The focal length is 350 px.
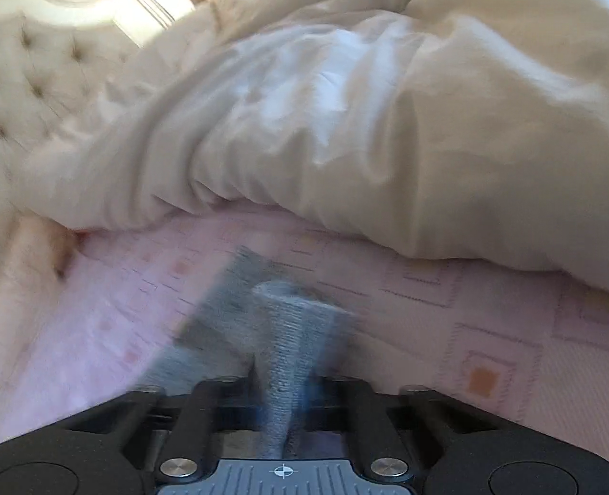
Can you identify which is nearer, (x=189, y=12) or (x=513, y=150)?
(x=513, y=150)

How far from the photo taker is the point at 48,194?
42.7 cm

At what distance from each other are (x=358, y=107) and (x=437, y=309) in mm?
97

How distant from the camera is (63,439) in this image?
52mm

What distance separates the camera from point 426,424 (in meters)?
0.07

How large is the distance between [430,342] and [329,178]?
3.27 inches

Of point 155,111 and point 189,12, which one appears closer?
point 155,111

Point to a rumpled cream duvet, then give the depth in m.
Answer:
[406,129], 0.133 m

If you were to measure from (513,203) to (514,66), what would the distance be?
0.05 metres

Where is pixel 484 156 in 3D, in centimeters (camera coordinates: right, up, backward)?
(5.8, 3.0, -10.1)

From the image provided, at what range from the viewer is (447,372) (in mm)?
116

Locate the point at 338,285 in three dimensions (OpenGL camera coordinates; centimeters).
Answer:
(1.6, -1.8, -16.9)

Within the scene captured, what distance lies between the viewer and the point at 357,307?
0.15 m

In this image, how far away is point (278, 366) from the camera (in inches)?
3.77

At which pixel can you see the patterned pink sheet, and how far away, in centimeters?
(525, 344), 10.4 centimeters

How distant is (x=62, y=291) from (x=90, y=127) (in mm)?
292

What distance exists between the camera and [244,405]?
0.08 meters

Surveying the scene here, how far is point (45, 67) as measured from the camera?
72.4 cm

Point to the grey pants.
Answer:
[291,339]

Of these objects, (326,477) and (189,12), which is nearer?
(326,477)
